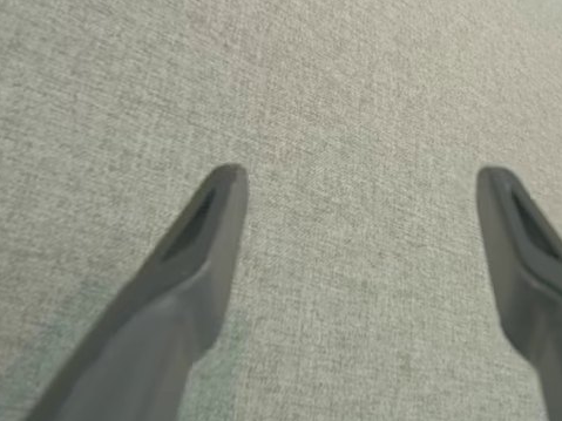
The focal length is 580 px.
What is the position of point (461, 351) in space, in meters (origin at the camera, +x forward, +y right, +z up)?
(0.199, 0.064, -0.049)

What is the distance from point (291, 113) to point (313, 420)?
9.1 centimetres

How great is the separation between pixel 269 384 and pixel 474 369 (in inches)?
3.29

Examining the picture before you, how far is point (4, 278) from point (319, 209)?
0.288 feet

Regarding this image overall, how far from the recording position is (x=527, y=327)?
8.1cm

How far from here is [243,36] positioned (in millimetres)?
178

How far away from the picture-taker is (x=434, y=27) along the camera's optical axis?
0.246m

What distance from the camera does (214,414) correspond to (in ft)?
0.487

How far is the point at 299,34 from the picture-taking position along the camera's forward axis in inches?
7.58

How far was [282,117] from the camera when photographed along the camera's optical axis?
179 millimetres

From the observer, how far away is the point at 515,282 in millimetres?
82

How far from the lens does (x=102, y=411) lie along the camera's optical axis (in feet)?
0.215

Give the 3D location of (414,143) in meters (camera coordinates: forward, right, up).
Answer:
(0.212, 0.052, 0.026)

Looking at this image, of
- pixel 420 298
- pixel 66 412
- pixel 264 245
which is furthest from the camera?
pixel 420 298

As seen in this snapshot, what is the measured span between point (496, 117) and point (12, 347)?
21.1 cm

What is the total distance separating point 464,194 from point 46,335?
0.155 metres

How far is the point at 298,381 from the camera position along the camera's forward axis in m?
0.163

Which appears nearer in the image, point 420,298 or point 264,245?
point 264,245

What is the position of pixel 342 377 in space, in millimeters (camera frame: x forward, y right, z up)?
(171, 19, -48)

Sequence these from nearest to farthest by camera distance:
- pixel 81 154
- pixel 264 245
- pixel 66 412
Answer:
pixel 66 412, pixel 81 154, pixel 264 245

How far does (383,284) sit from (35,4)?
0.128 meters

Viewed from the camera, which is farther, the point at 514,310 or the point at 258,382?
the point at 258,382

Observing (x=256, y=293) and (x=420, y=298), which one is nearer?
(x=256, y=293)
